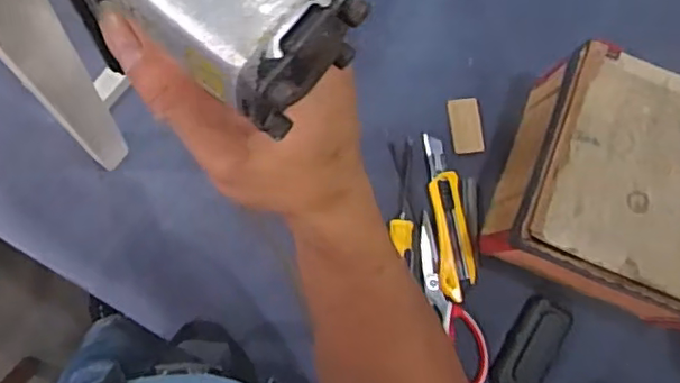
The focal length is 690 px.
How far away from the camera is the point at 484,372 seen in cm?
75.5

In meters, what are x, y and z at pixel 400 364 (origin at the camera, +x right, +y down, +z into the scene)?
(0.031, 0.092, 0.369)

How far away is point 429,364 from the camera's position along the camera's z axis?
1.220ft

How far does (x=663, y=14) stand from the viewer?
82.1 cm

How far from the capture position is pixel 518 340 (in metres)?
0.75

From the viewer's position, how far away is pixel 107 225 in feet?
2.37

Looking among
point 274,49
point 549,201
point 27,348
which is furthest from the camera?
point 27,348

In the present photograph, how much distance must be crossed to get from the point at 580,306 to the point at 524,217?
0.17m

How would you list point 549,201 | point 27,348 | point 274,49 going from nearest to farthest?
1. point 274,49
2. point 549,201
3. point 27,348

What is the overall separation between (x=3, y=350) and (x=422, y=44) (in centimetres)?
114.5

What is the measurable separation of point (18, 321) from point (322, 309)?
1277 mm

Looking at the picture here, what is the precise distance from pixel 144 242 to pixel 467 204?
355 mm

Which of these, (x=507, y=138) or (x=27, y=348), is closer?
(x=507, y=138)

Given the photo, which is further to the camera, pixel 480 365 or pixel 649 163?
pixel 480 365

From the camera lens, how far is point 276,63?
0.18 metres

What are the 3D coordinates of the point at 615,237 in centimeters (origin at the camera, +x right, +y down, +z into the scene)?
(25.6, 4.3, 66.7)

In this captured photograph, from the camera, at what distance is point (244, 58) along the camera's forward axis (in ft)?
0.59

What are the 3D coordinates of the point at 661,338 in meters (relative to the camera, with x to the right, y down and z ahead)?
(0.346, 0.160, 0.774)

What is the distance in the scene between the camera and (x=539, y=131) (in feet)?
2.43

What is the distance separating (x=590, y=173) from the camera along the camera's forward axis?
669 mm

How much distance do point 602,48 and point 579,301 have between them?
0.880 ft

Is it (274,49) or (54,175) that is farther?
(54,175)

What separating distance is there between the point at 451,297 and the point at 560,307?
0.396ft
